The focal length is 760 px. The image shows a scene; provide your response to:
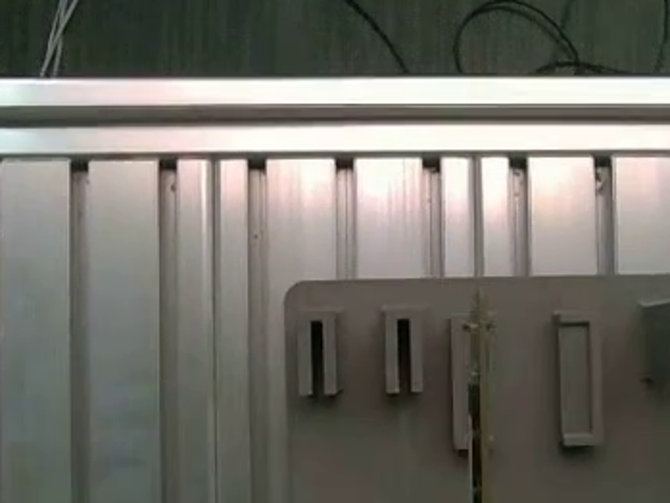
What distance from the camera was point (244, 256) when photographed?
354mm

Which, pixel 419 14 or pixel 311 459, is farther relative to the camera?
pixel 419 14

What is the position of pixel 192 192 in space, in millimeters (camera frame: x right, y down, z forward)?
(-63, -26, 360)

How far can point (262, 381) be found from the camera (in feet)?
1.136

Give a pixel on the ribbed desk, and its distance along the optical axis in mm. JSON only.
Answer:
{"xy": [52, 436], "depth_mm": 349}

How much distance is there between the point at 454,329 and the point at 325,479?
3.42 inches

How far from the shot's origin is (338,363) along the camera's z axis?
327 mm

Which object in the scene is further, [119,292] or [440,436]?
[119,292]

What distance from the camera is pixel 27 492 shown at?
0.346m

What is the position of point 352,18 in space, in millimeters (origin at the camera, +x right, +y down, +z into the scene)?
(31, -368, 1258)

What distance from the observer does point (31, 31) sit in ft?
4.255

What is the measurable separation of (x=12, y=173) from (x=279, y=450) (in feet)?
0.569

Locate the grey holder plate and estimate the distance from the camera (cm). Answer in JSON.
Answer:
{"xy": [377, 494], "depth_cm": 32.7}

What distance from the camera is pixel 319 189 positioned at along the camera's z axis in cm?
35.6

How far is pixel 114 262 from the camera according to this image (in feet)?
1.176

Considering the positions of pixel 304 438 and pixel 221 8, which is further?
pixel 221 8

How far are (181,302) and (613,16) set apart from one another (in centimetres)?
109.5

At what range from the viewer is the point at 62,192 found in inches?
14.36

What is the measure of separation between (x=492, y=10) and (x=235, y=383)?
1044 millimetres
